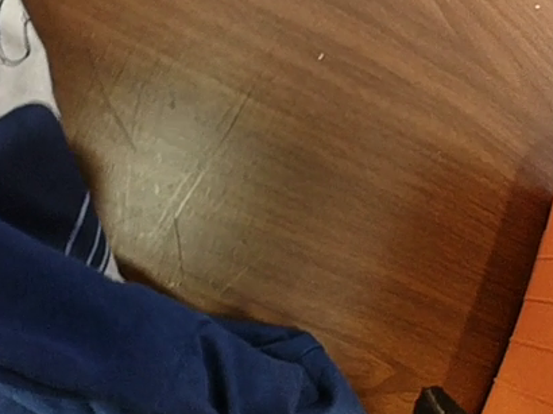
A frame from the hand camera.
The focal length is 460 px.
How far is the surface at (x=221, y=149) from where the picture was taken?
Around 18.5 centimetres
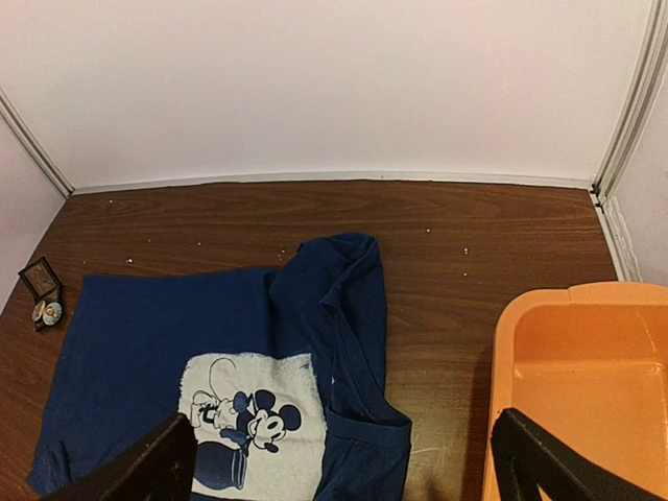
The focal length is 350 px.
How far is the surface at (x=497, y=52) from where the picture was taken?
Around 37.3 centimetres
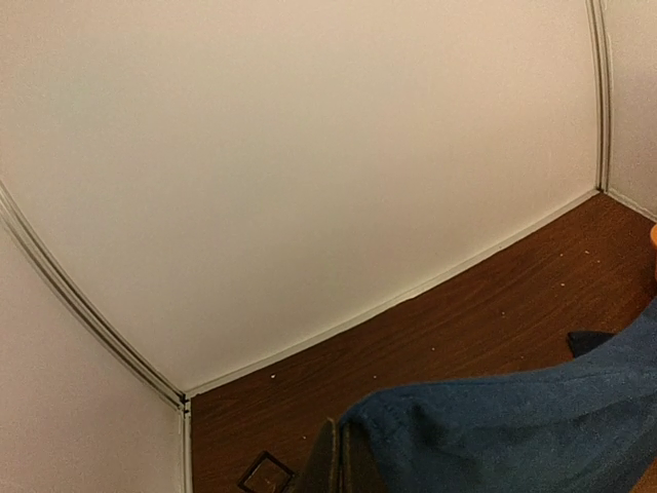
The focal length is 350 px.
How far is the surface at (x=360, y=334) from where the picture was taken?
Around 65.4 centimetres
